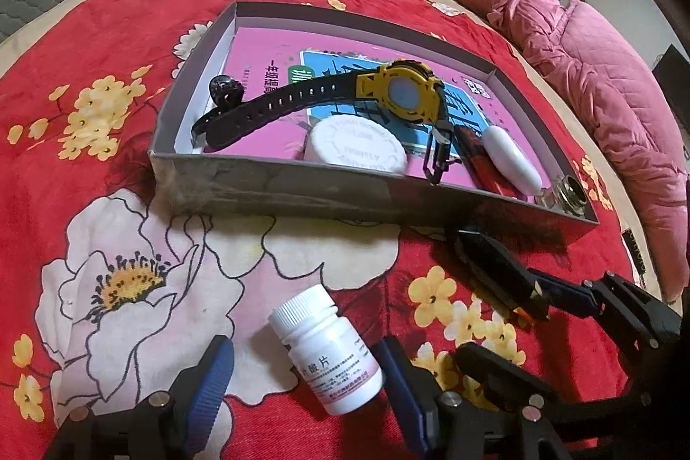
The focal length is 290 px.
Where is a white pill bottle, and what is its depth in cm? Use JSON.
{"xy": [330, 357], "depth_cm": 9.3}
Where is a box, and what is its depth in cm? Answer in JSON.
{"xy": [311, 193], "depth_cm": 11.7}
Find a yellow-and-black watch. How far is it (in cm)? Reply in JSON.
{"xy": [386, 91], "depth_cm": 15.7}
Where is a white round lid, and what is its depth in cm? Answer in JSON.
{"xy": [356, 148], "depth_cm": 12.7}
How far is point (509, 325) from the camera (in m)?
0.137
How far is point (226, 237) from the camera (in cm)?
12.5
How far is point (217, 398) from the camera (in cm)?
9.1
